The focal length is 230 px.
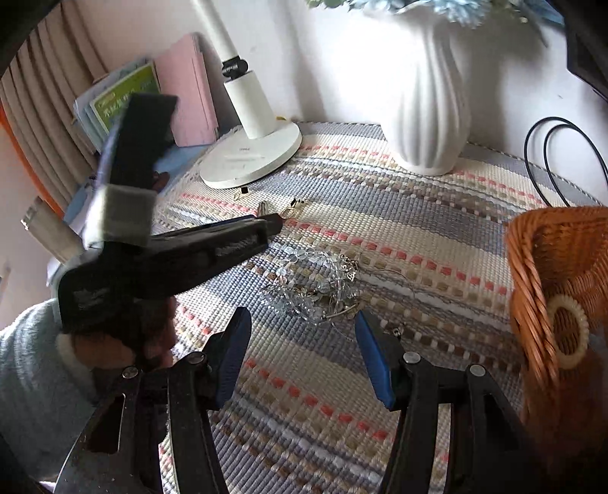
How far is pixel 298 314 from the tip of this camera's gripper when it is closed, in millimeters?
39

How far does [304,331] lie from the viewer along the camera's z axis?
0.518 ft

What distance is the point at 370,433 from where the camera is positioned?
10.6 cm

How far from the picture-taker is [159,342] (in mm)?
106

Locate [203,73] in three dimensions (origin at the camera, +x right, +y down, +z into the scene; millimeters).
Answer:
(-185, -330, 305)

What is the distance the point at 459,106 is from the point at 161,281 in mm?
241

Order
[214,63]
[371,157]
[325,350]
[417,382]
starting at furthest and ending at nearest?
[214,63]
[371,157]
[325,350]
[417,382]

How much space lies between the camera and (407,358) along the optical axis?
7.5cm

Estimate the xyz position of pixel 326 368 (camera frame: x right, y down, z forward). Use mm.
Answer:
(15, 75, 139)

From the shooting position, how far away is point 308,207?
22.6 cm

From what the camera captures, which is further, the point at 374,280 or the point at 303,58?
the point at 303,58

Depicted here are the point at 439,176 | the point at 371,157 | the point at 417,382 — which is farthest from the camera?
the point at 371,157

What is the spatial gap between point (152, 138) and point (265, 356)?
0.150 m

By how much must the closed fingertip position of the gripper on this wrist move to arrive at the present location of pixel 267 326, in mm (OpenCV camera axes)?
(-28, 19, 38)

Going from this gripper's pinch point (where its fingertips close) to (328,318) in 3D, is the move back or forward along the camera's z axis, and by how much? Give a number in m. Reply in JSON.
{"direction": "forward", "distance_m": 0.030}

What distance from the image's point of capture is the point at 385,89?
6.47 inches

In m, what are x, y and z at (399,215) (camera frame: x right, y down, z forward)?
(0.084, -0.033, 0.192)

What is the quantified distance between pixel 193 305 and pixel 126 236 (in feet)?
0.456

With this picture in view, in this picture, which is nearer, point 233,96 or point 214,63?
point 233,96

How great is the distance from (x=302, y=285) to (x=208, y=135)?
1.275 ft

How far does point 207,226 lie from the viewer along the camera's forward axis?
0.133 m

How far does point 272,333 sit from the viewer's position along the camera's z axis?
16.3cm

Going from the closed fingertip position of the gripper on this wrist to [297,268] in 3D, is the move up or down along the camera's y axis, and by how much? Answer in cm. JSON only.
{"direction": "up", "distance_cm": 2.3}

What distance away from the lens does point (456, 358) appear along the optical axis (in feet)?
0.382

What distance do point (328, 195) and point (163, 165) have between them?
442 millimetres

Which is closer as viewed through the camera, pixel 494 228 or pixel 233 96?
pixel 494 228

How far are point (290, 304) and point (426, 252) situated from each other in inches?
4.47
